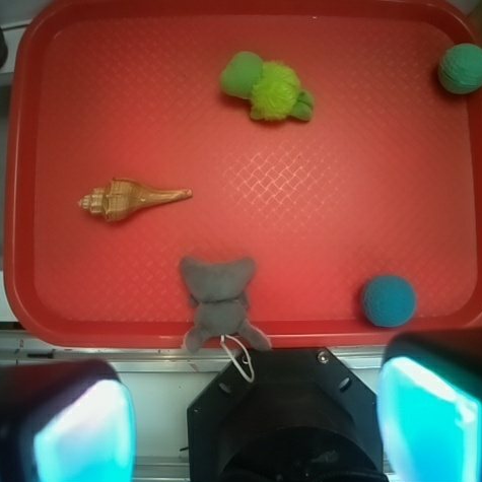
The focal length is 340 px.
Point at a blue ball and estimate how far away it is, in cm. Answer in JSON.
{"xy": [390, 300], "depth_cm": 23.7}
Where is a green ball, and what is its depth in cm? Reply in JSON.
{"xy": [463, 68], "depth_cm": 23.3}
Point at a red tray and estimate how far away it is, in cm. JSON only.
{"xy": [397, 122], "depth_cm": 26.5}
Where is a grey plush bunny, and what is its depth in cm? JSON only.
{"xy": [219, 300], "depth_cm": 24.4}
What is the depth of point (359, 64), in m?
0.27
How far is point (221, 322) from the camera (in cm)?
24.3
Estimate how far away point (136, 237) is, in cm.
26.4
